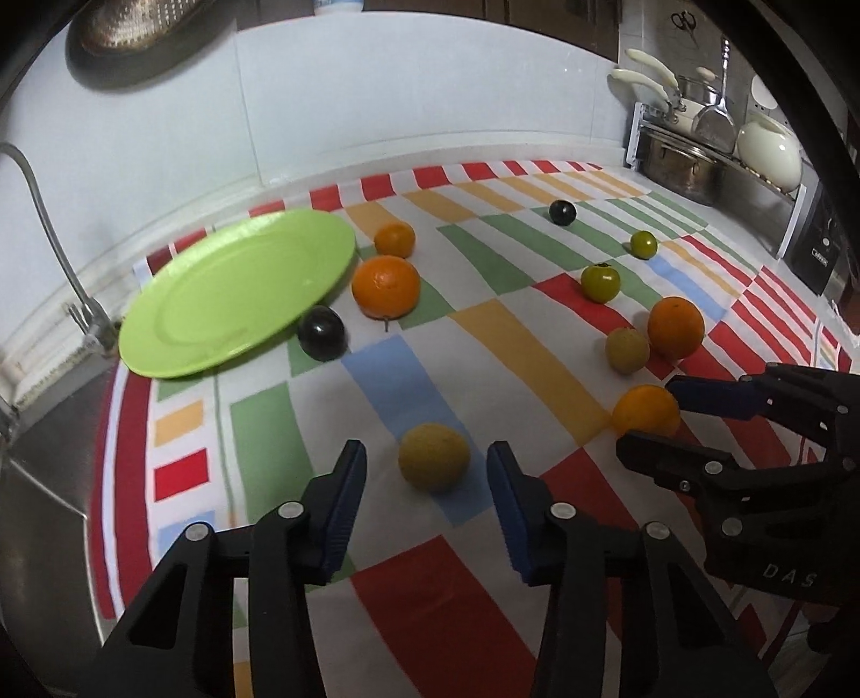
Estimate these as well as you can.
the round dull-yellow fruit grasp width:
2.7 cm
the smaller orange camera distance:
23.0 cm
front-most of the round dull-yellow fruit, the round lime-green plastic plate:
The round dull-yellow fruit
